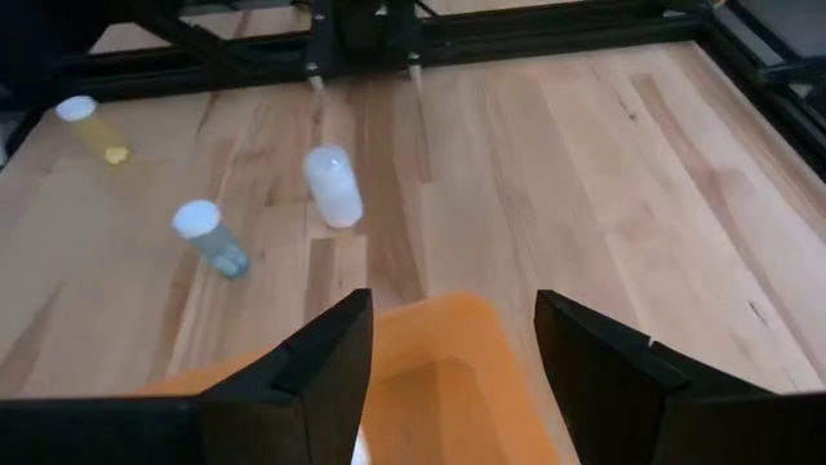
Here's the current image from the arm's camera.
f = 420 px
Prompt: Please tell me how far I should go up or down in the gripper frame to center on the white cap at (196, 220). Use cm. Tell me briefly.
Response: Go 3.1 cm down.

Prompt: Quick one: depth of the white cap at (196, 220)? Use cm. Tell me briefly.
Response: Maybe 27.0 cm.

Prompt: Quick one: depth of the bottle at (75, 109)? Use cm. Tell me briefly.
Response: Maybe 35.8 cm.

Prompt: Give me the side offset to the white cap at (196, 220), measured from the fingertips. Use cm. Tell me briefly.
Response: Just about 15.6 cm to the left.

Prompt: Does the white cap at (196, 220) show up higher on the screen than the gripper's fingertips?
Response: Yes.

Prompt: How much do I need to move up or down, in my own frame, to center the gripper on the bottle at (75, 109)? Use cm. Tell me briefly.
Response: Jog 3.1 cm up.

